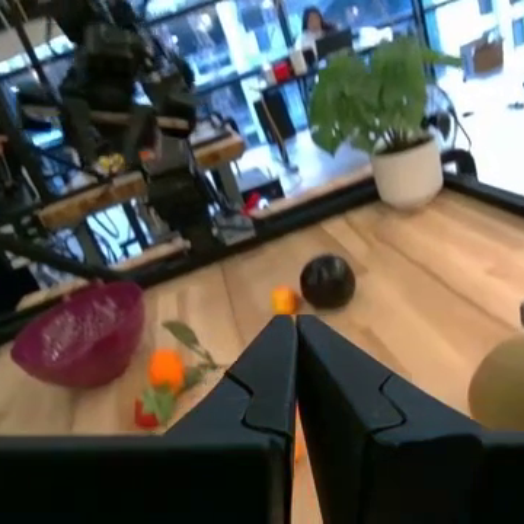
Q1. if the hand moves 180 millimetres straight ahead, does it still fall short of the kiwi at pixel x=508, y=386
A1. Nope.

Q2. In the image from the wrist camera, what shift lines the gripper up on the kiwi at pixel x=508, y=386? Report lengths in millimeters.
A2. Right: 141 millimetres / down: 117 millimetres.

